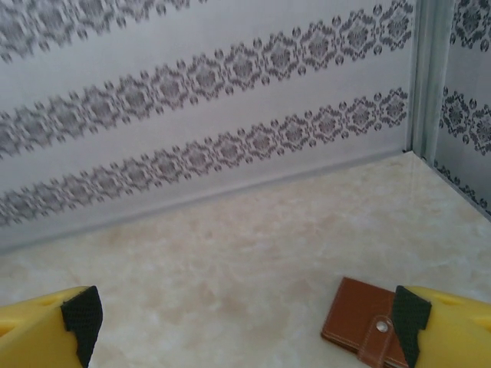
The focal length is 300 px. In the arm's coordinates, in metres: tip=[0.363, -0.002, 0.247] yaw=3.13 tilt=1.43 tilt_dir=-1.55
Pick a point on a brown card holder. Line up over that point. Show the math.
Brown card holder: pixel (360, 326)
Where the gripper would land: below the image
Gap right in the image ≈ 0.061 m
Gap up in the image ≈ 0.111 m
Image right, in the arm's axes = (cos(yaw), sin(yaw)) = (cos(3.13), sin(3.13)) = (-1.000, 0.012)
Image up, in the arm's axes = (-sin(yaw), cos(yaw)) = (-0.012, -1.000)
Move = gap right × image right + gap up × image up = 0.061 × (-1.000, 0.012) + 0.111 × (-0.012, -1.000) = (-0.062, -0.110) m
Target = tip + move = (0.363, -0.002) + (-0.062, -0.110) = (0.301, -0.112) m
Distance to move = √((-0.062)² + (-0.110)²) = 0.126 m
Already lined up (within 0.02 m)? 0.126 ≥ 0.02, so no
